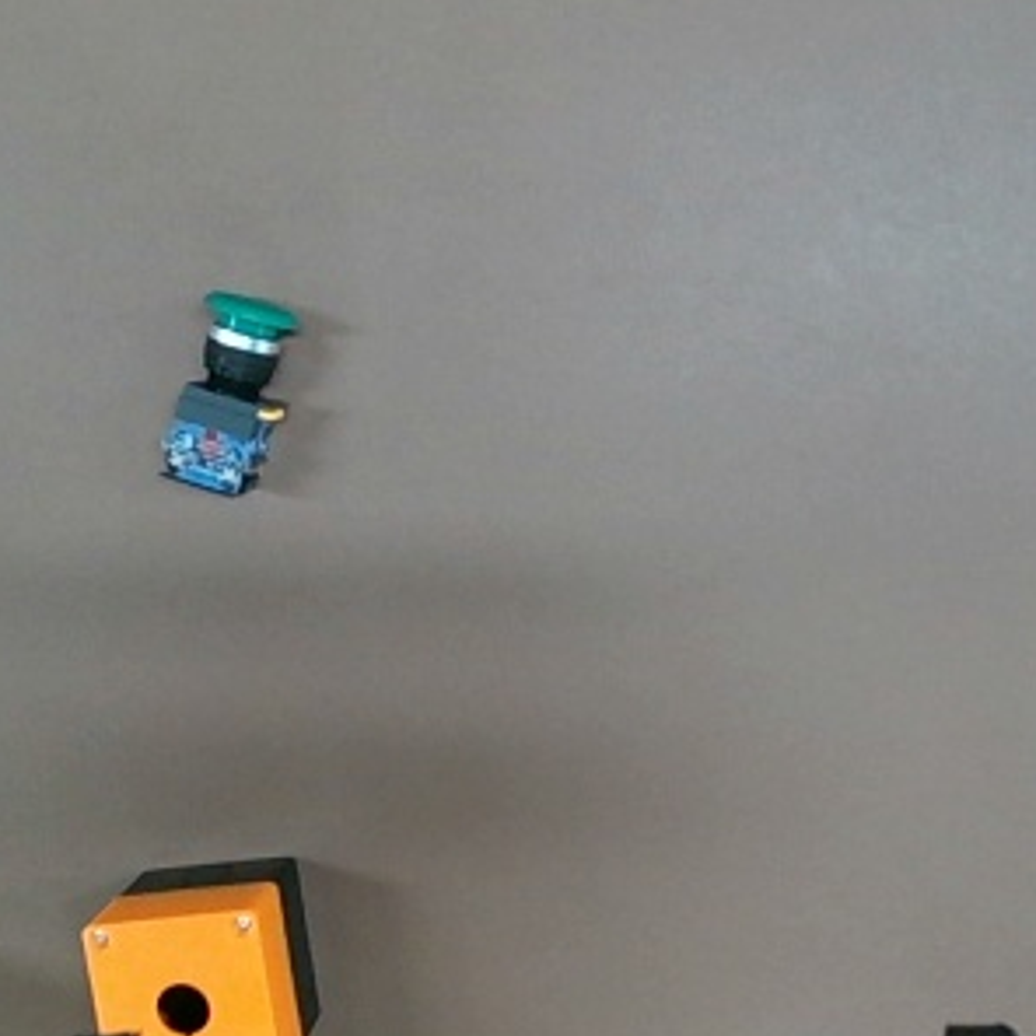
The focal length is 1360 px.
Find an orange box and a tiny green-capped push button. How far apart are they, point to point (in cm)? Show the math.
Orange box: pixel (201, 971), depth ≈ 54.1 cm
Tiny green-capped push button: pixel (257, 320), depth ≈ 54.3 cm
Gap across the image ≈ 26.2 cm
Depth gap = 54.3 - 54.1 = 0.2 cm
Total distance = √(gap across the image² + depth gap²) = √(26.2² + 0.2²) = 26.2 cm
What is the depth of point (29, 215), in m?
0.562
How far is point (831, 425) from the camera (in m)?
0.566
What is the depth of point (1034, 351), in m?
0.559
